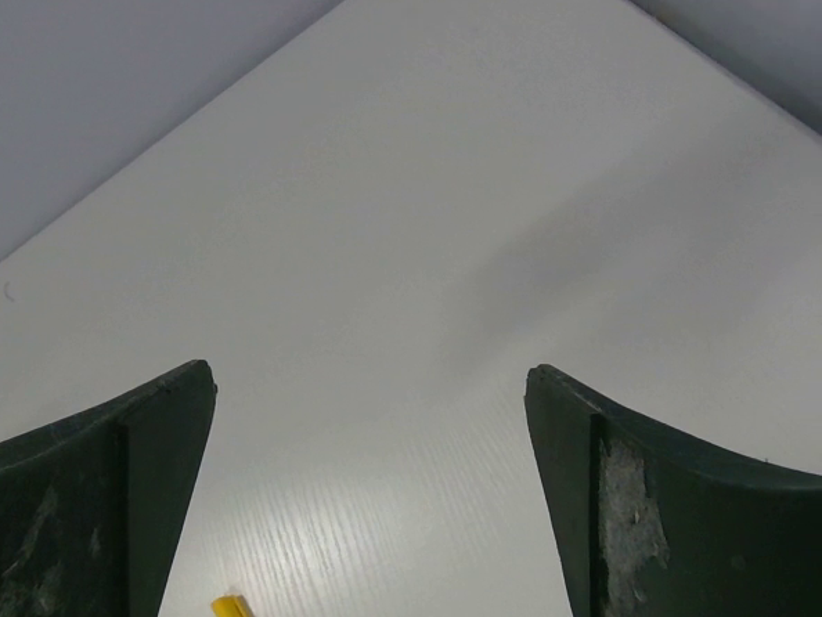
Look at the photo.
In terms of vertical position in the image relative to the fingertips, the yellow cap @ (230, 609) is further down.
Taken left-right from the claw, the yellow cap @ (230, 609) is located 9.1 cm left.
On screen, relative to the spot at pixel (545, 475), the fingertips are higher.
